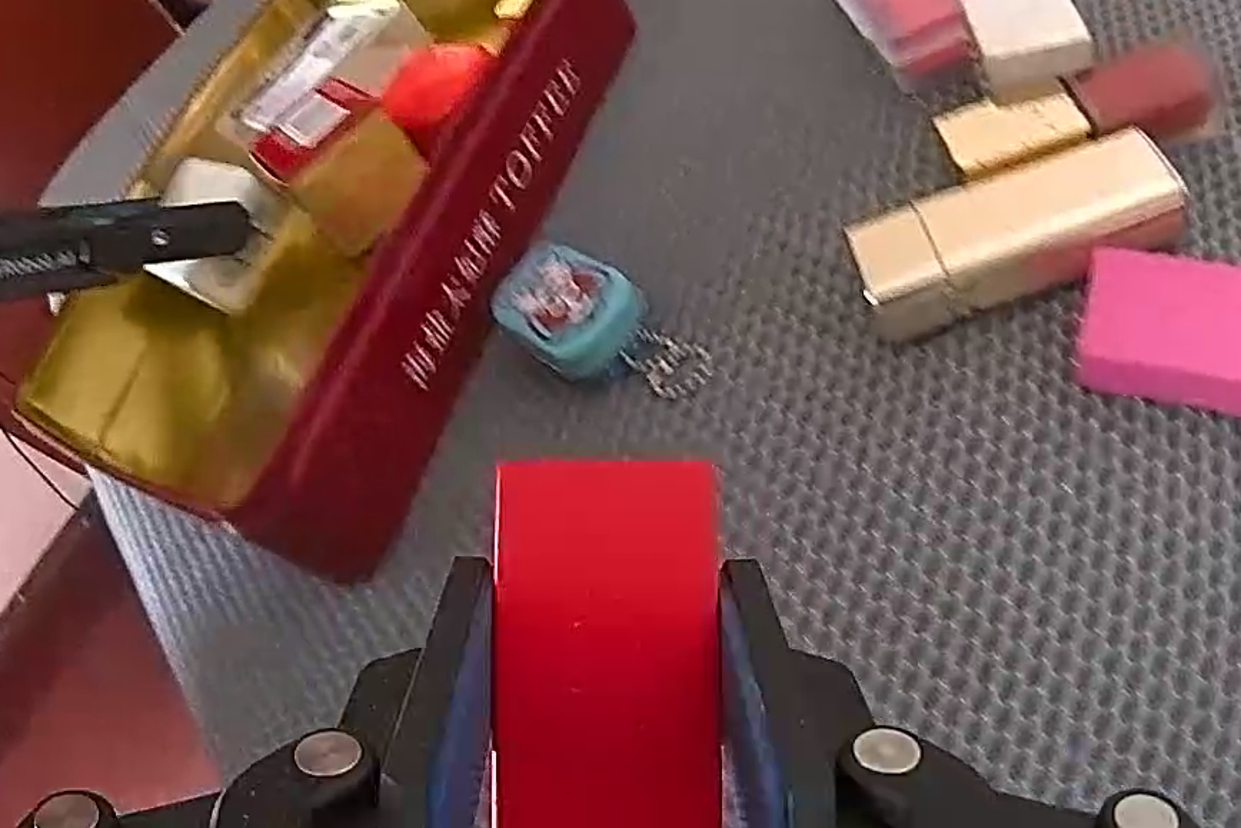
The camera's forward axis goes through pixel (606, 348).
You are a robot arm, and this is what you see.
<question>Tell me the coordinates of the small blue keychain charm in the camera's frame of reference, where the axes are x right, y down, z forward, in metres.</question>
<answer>(-0.006, -0.007, 0.231)</answer>
